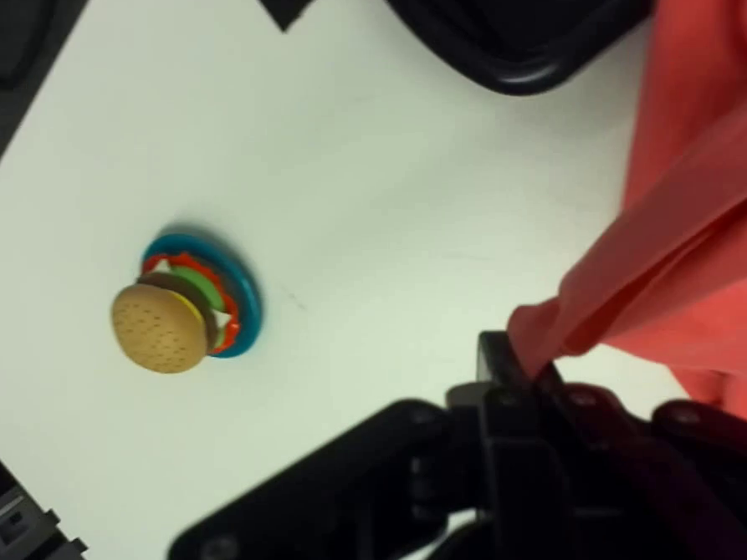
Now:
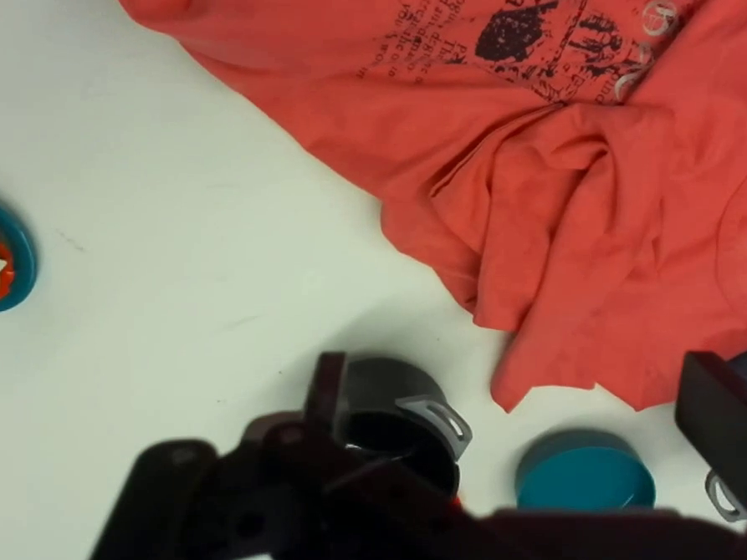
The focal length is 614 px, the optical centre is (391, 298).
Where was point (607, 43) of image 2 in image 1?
out of view
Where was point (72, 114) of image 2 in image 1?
[304, 165]
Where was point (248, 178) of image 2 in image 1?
[490, 251]
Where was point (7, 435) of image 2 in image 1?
[228, 472]
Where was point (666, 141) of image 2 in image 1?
out of view
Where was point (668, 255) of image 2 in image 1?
out of view
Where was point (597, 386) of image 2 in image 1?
out of view
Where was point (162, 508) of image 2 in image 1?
on the gripper
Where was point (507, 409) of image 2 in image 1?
out of view
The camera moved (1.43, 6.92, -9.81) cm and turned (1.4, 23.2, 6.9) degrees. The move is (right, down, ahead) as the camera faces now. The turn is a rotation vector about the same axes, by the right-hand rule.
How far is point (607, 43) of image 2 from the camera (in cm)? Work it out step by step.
Same point in image 1: out of view, so can't triangulate
Estimated depth: about 38.7 cm
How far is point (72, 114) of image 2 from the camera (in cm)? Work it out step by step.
Same point in image 1: (304, 165)
Lens distortion: small
Without the rotation = (304, 165) rotated by (-1.4, -23.2, -6.9) degrees = (2, 190)
Shift in y = 190 - 114 = 76 px
Pixels from centre = 190 - 298 = -108 px
Depth = (focal length * move down - pixels from centre * move ahead) / shift = (614 * 6.92 - (-108) * (-9.81)) / 76 = (4248.88 - 1059.48) / 76 = 3189.4 / 76 = 42.0 cm
